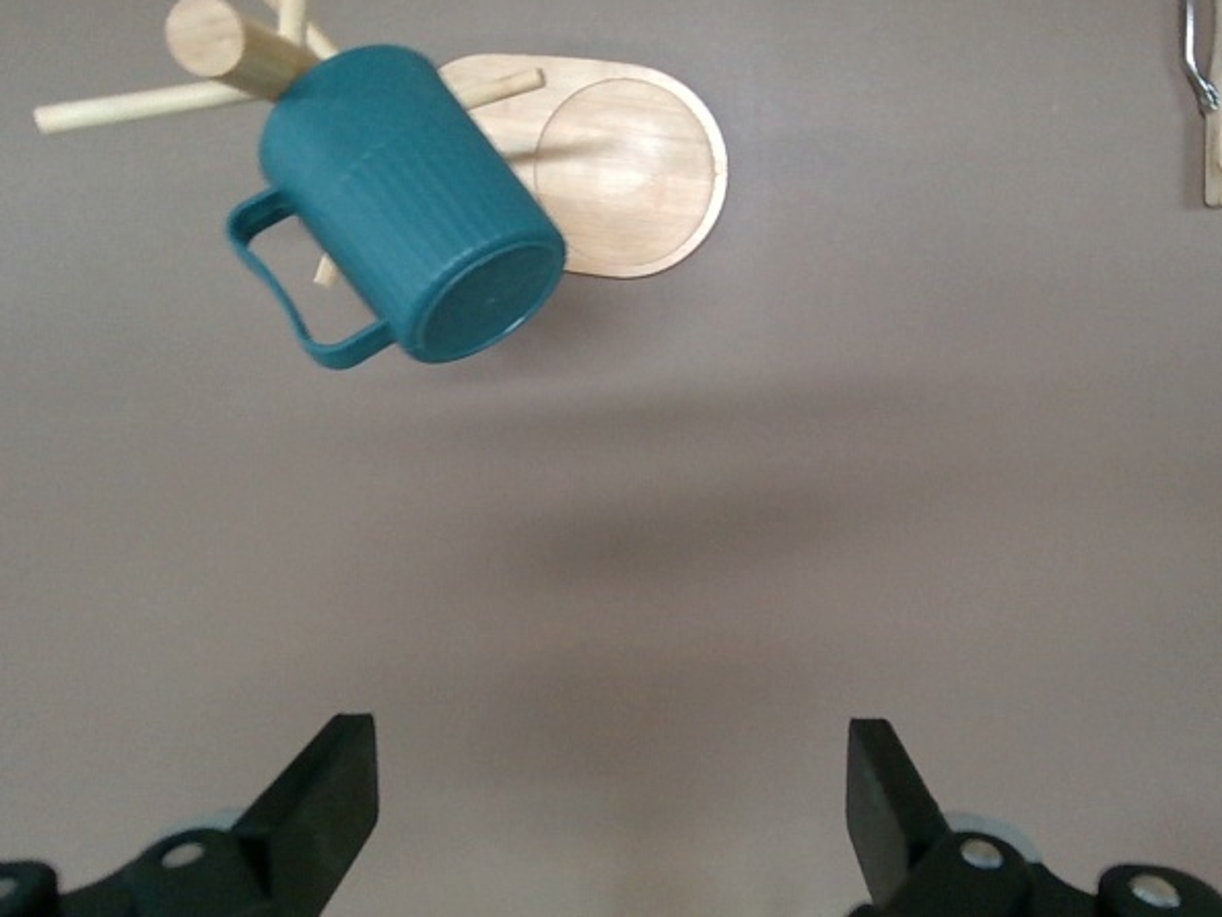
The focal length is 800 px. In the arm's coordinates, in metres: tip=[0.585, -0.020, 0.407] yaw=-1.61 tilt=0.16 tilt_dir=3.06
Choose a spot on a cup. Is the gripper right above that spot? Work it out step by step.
Cup: at (411, 205)
Going straight down, the gripper lands at: (655, 375)
Error right in the picture ≈ -0.078 m
Error up in the picture ≈ 0.110 m
Picture right, in the arm's axes = (cos(yaw), sin(yaw)) = (cos(-1.61), sin(-1.61)) = (-0.039, -0.999)
Picture up, in the arm's axes = (-sin(yaw), cos(yaw)) = (0.999, -0.039)
Move = error right · picture right + error up · picture up = -0.078 · (-0.039, -0.999) + 0.110 · (0.999, -0.039) = (0.113, 0.074) m
Goal = tip + move = (0.585, -0.020) + (0.113, 0.074) = (0.698, 0.054) m
Length of the move = √(0.113² + 0.074²) = 0.135 m
Lined up (within 0.02 m)? 0.135 ≥ 0.02, so no
